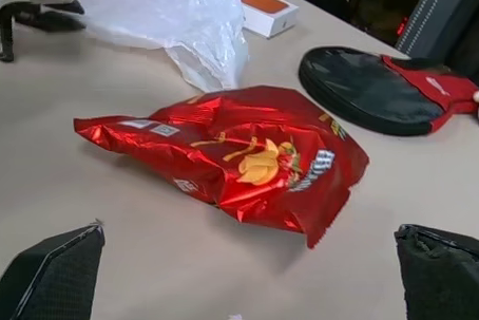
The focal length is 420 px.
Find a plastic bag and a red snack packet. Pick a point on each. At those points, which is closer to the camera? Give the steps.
Plastic bag: pixel (173, 1), depth ≈ 41.9 cm
Red snack packet: pixel (257, 153), depth ≈ 27.1 cm
Depths: 27.1 < 41.9
Answer: red snack packet
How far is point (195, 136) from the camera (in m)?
0.278
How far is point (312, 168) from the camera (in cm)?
25.6
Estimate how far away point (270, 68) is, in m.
0.478
